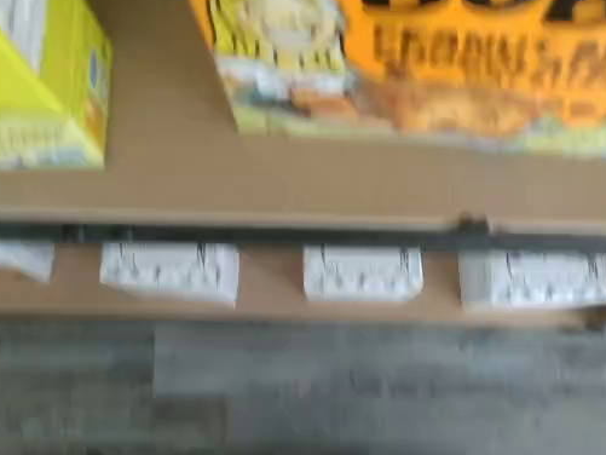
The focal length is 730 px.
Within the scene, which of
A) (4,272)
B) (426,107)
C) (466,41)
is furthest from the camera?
(4,272)

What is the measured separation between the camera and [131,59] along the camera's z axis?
0.29 metres

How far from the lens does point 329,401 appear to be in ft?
3.17

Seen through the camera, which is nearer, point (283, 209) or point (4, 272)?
point (283, 209)

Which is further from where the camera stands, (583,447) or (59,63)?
(583,447)

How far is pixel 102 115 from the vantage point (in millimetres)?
281

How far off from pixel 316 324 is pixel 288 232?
27.32 inches

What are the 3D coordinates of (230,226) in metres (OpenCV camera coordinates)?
(-0.030, 0.000, 0.303)

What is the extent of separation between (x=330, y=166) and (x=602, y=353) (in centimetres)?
80.4

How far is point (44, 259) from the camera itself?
35.51 inches

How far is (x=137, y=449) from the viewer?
96.7 cm

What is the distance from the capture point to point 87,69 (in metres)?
0.26

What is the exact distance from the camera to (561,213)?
278mm

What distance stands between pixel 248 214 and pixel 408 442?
747mm

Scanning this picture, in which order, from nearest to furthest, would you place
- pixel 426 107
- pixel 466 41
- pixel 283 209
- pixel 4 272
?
1. pixel 466 41
2. pixel 426 107
3. pixel 283 209
4. pixel 4 272

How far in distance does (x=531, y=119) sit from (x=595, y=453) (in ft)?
2.75

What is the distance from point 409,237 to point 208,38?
137 mm

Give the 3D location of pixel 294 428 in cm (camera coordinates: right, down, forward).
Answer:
(-1.1, 26.6, 96.4)

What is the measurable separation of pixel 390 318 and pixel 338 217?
0.66m

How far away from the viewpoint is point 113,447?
968 millimetres

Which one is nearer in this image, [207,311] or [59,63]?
[59,63]

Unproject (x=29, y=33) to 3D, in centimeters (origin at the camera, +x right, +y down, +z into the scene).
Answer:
(-7.8, -5.5, 21.3)

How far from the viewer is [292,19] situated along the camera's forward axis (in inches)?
7.24
